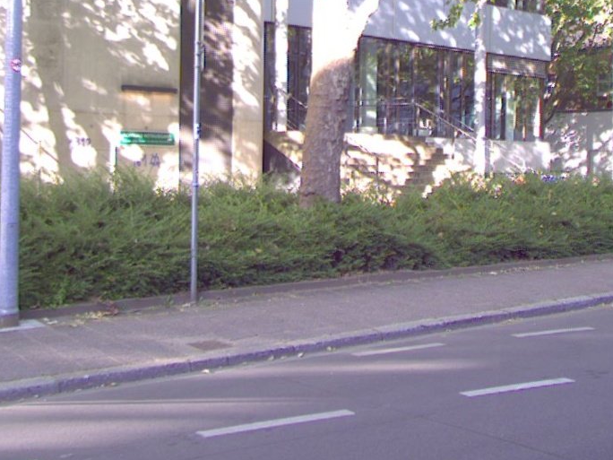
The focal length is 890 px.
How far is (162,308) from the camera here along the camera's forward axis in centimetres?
901

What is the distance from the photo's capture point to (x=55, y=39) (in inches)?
655

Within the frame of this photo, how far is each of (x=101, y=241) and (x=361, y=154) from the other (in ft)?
40.0

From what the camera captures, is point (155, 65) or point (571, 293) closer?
point (571, 293)

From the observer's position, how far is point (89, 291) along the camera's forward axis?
890cm

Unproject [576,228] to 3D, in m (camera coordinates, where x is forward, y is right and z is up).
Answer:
(14.20, 4.31, 0.03)

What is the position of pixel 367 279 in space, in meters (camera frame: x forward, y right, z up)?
(11.04, 0.76, -0.58)

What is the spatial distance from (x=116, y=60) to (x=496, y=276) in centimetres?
929

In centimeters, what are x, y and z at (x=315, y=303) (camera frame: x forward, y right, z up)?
(949, 9, -74)

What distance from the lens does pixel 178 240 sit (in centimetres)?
975

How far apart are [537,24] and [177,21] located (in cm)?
1943

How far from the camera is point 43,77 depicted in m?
16.6

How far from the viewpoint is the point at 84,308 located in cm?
875

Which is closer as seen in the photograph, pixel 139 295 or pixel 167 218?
pixel 139 295

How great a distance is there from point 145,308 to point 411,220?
14.0 ft

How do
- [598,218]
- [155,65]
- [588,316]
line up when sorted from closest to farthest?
1. [588,316]
2. [598,218]
3. [155,65]

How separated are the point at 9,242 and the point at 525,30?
2842cm

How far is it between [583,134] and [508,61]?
1250cm

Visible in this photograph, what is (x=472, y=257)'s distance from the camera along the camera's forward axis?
1250 centimetres

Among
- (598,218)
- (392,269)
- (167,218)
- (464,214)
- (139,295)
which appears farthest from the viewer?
(598,218)

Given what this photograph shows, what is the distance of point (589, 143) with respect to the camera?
4342 centimetres

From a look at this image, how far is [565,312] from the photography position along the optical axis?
1001 centimetres

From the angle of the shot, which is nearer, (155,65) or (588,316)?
(588,316)
